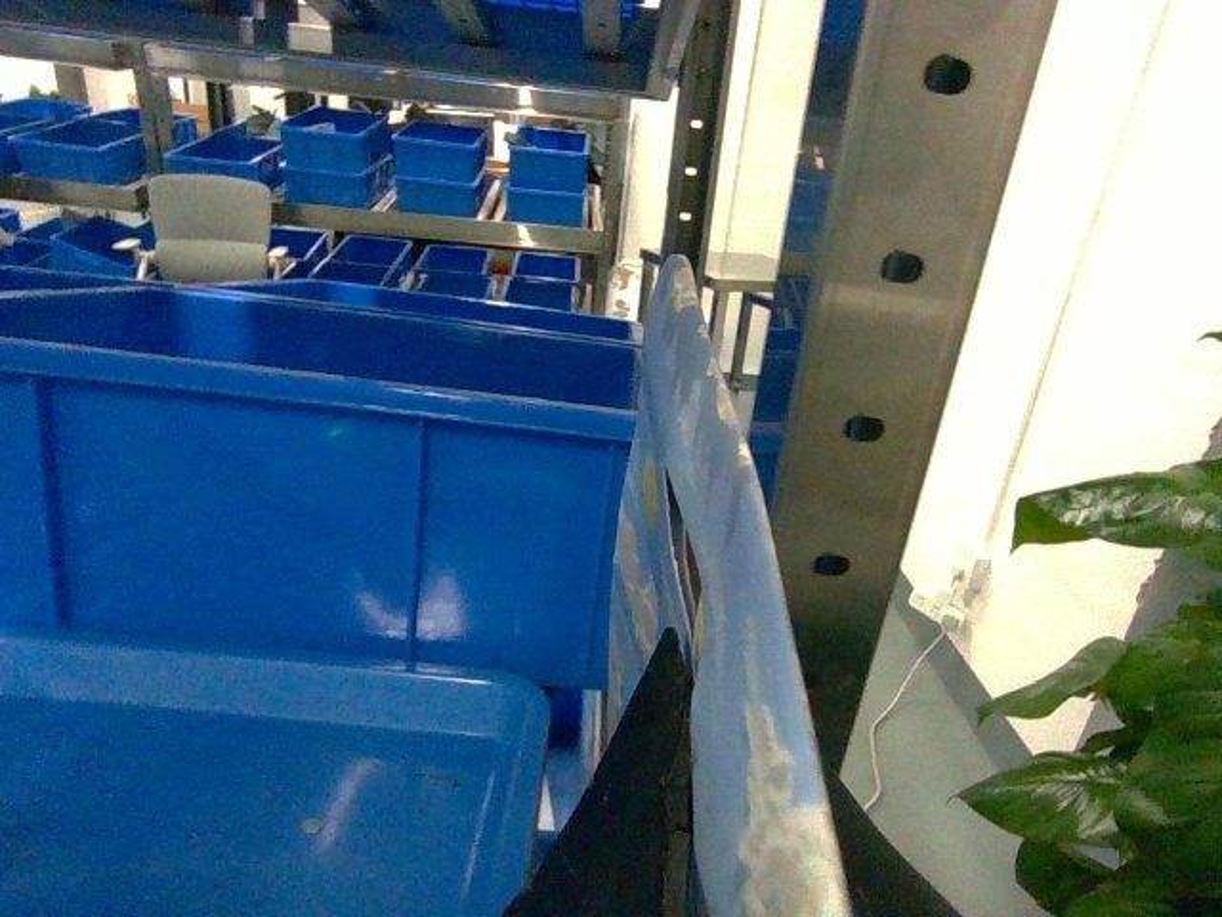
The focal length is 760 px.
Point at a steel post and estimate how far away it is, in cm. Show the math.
Position in the image: (917, 287)
Edges: (804, 335), (951, 375)
Apparent size = √((951 − 804)² + (375 − 335)²) = 152 px
Actual size ≈ 4.7 cm
Depth = focal length × actual size ÷ apparent size = 760 × 4.7 ÷ 152 = 23.5 cm
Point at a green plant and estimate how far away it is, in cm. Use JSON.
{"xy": [1127, 726], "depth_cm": 92.1}
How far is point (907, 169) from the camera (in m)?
0.205
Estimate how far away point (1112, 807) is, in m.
0.827
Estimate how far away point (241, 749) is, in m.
0.382
